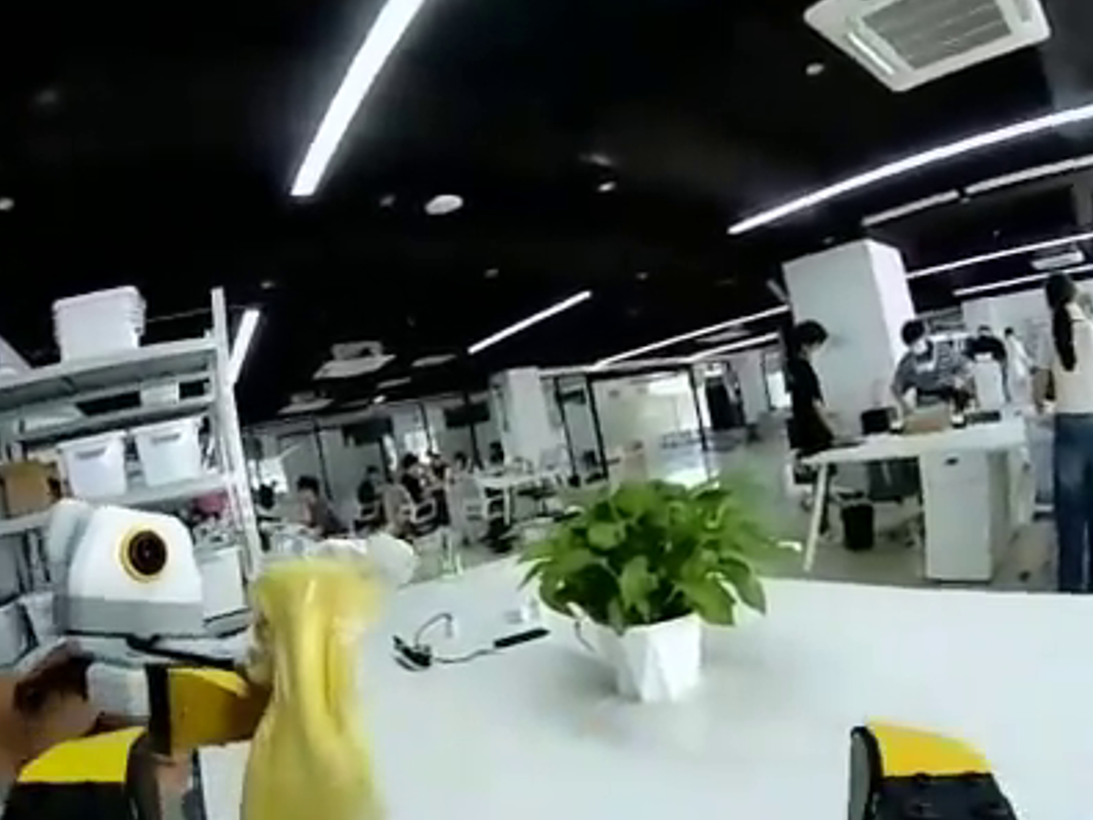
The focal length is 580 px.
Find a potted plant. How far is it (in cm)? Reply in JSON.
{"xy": [656, 562], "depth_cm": 75.0}
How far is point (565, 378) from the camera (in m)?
5.941
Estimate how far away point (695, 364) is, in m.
5.789
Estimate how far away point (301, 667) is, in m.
0.117
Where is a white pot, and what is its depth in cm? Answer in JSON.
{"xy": [656, 661], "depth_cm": 78.1}
